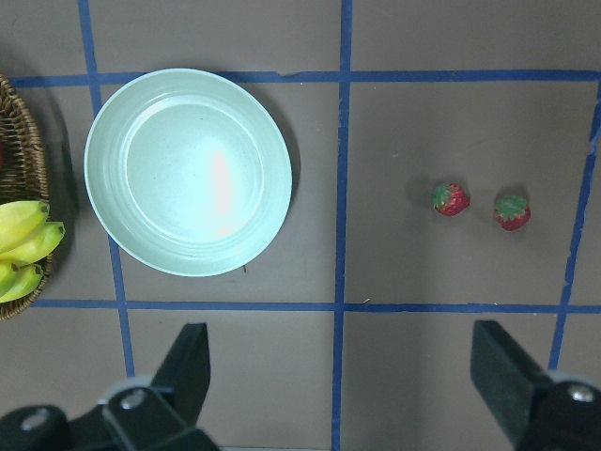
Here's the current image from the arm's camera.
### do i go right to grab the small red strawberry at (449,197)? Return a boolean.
True

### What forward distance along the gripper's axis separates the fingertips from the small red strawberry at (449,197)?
26.1cm.

